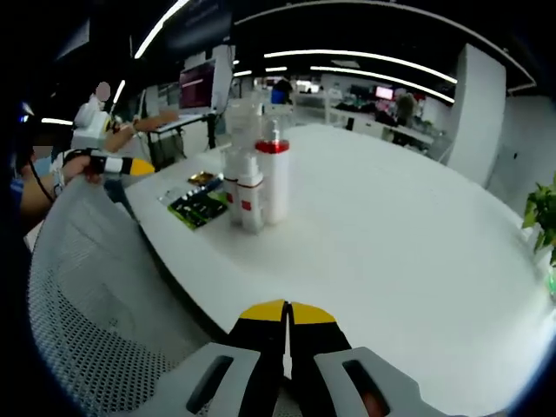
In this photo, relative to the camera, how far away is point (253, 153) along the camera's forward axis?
22.4 centimetres

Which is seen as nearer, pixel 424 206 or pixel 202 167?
pixel 424 206

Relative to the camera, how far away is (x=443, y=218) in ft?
1.120

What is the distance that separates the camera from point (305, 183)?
416 mm

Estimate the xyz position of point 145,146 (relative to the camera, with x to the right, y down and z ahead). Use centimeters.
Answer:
(-140.7, -69.0, 130.5)

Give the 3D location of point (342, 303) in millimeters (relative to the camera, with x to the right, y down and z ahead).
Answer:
(63, 102, 191)

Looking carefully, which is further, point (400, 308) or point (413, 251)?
point (413, 251)

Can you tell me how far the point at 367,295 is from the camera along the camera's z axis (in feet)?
0.650

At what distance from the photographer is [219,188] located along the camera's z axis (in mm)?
377

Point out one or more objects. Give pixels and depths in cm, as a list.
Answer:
- bottles [258, 182]: 23.4 cm
- sachets [198, 203]: 33.1 cm

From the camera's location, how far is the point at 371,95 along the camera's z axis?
3905 mm

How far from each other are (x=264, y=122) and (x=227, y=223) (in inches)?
6.74

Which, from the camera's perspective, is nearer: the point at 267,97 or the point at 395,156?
the point at 395,156

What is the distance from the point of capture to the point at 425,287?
198 mm

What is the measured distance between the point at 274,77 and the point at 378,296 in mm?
5403

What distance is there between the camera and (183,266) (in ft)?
0.714

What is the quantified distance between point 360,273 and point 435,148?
2219 mm

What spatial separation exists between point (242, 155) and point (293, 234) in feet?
0.455
